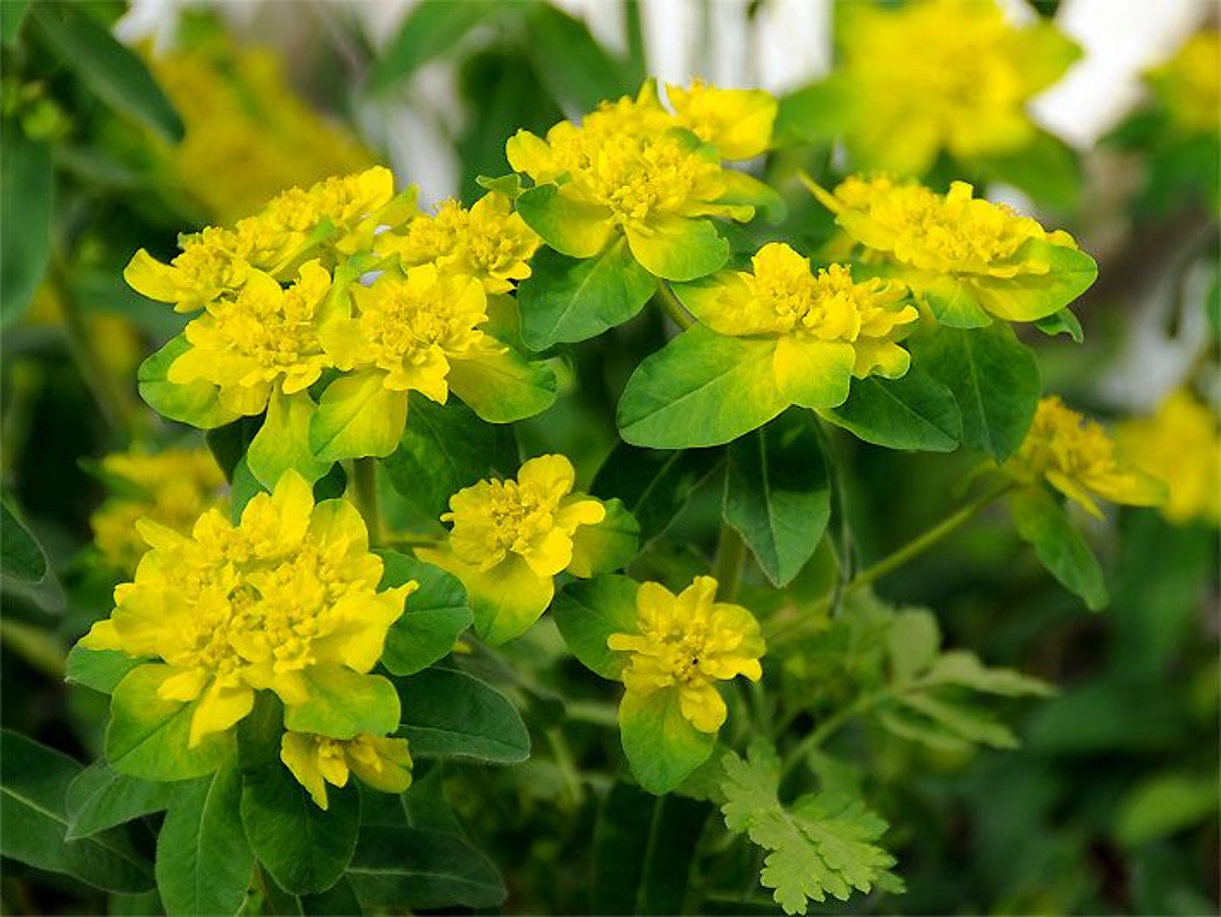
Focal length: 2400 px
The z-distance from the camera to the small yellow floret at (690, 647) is 18.1 inches.
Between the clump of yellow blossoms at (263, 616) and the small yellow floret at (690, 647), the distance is 3.3 inches.
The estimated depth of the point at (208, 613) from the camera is 16.7 inches.
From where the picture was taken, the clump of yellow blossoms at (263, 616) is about 16.8 inches away.
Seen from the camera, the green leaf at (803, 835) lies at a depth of 18.5 inches.
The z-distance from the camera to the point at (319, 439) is 17.5 inches.
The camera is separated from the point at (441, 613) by 17.3 inches.
